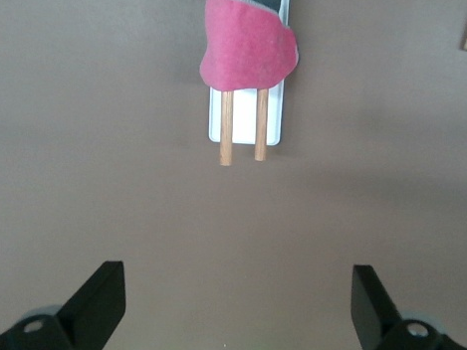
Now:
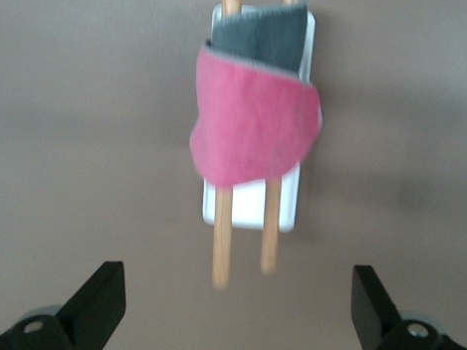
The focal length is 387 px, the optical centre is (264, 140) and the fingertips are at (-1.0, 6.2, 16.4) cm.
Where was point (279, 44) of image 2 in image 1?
out of view
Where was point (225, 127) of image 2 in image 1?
[227, 45]
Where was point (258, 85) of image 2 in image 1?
[249, 14]
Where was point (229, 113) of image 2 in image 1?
[230, 34]
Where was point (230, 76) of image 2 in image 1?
[230, 7]
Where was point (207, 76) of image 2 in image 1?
[213, 9]
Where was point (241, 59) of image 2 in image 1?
out of view
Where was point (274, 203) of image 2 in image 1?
[263, 105]
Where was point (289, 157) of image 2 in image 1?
[272, 72]
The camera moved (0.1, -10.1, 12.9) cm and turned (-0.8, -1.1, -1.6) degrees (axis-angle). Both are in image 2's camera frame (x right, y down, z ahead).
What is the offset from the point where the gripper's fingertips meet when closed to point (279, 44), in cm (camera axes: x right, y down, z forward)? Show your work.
In image 1: out of view, so can't triangulate
Estimated depth ≈ 30.0 cm
Right of the camera = (x - centre x) * depth / focal length = (279 - 264) * 30.0 / 387 = 1.2 cm
Down from the camera = (y - centre y) * depth / focal length = (44 - 140) * 30.0 / 387 = -7.4 cm
Offset = (right, down, depth) - fingertips = (1.2, -7.4, 30.0) - (-1.0, 6.2, 16.4) = (2.2, -13.6, 13.6) cm
Between the fingers? no
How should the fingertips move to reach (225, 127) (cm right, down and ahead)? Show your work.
In image 1: (227, 45)
Lens distortion: small
Corrected for the turn = (227, 45) rotated by (0.8, 1.1, 1.6) degrees = (237, 39)
Parallax in y = 39 - 127 = -88 px
Pixels from centre = 39 - 140 = -101 px
Depth = (focal length * move down - pixels from centre * move ahead) / parallax = (387 * (-10.1) - (-101) * 12.9) / (-88) = (-3908.7 - (-1302.9)) / (-88) = -2605.8 / (-88) = 29.6 cm
Right of the camera = (x - centre x) * depth / focal length = (225 - 264) * 29.6 / 387 = -3.0 cm
Down from the camera = (y - centre y) * depth / focal length = (127 - 140) * 29.6 / 387 = -1.0 cm
Offset = (right, down, depth) - fingertips = (-3.0, -1.0, 29.6) - (-1.0, 6.2, 16.4) = (-2.0, -7.2, 13.2) cm
Between the fingers? no
